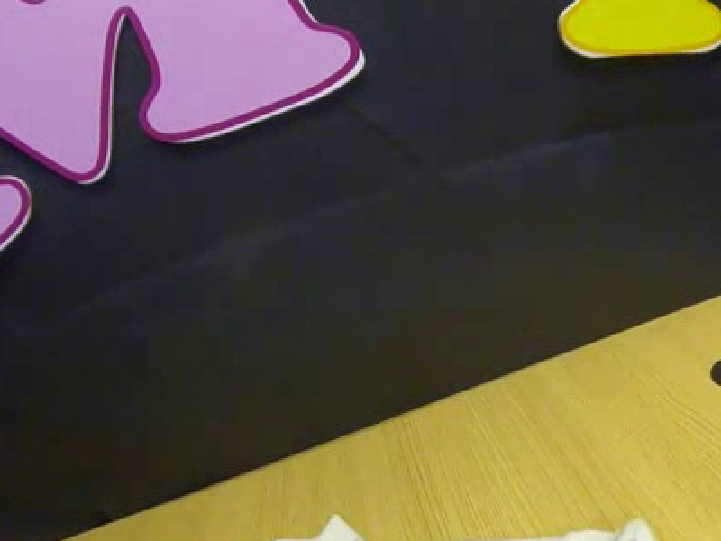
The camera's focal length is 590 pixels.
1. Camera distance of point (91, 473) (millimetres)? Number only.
484
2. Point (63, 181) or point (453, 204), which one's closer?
point (63, 181)
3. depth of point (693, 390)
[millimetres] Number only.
405
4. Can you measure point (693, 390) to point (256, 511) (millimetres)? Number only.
395
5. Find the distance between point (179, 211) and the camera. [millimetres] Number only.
406
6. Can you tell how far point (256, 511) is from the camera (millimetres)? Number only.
460
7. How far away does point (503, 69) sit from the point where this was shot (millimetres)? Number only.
418
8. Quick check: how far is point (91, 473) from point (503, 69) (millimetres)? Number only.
541
